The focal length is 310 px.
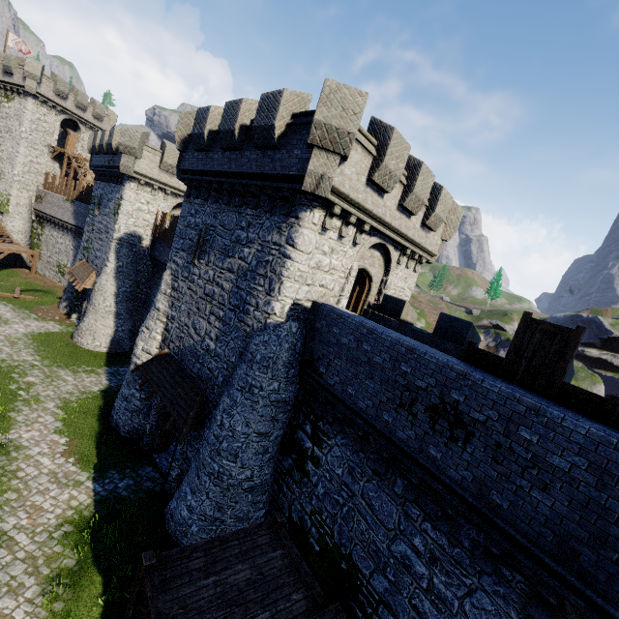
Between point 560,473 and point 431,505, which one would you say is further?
point 431,505

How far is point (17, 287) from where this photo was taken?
103 ft

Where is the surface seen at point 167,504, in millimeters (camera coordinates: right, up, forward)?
(-6105, -8397, 13336)

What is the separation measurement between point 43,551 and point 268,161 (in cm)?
1536

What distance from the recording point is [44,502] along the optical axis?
11.9 m

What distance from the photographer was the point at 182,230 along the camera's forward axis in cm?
1641

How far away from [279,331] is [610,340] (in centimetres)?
7559

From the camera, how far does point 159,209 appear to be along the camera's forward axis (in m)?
25.5

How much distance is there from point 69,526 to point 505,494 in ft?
46.9

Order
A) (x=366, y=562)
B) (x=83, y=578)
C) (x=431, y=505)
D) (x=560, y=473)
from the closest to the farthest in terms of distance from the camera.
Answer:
(x=560, y=473), (x=431, y=505), (x=366, y=562), (x=83, y=578)

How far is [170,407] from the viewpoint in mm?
13344

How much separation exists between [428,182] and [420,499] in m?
11.8

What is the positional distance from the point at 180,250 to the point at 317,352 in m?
9.90

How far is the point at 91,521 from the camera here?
11.2 m

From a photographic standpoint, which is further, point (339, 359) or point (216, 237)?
point (216, 237)

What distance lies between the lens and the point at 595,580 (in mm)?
5125

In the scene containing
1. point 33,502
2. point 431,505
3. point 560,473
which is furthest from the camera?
point 33,502

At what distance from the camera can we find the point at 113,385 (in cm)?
2092

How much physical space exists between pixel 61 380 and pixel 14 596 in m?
13.5

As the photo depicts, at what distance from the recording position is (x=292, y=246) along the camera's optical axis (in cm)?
1080

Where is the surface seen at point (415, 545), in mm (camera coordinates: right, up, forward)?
(2729, -6070, 7977)

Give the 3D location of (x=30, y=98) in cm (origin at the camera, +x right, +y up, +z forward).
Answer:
(-3175, 2405, 3522)

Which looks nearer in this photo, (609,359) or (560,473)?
(560,473)
